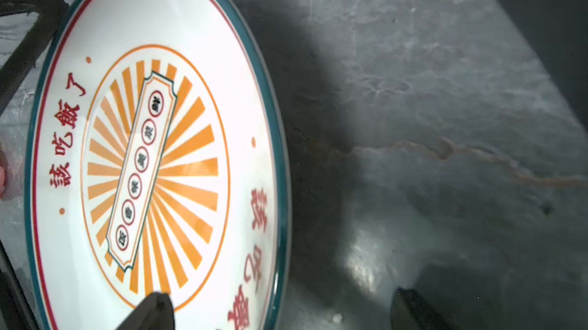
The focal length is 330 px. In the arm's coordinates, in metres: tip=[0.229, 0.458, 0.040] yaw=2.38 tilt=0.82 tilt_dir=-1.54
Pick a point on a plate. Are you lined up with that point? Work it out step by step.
Plate: at (155, 171)
Going straight down, the gripper lands at: (324, 277)
Error right in the image ≈ -0.085 m
Error up in the image ≈ 0.031 m
Image right, in the arm's axes = (cos(yaw), sin(yaw)) = (cos(2.38), sin(2.38)) = (-0.724, 0.690)
Image up, in the arm's axes = (-sin(yaw), cos(yaw)) = (-0.690, -0.724)
Move = error right × image right + error up × image up = -0.085 × (-0.724, 0.690) + 0.031 × (-0.690, -0.724) = (0.040, -0.081) m
New position = tip + move = (0.229, 0.458) + (0.040, -0.081) = (0.269, 0.377) m
Distance to move = √(0.040² + (-0.081)²) = 0.090 m
Lined up (within 0.02 m)? 0.090 ≥ 0.02, so no
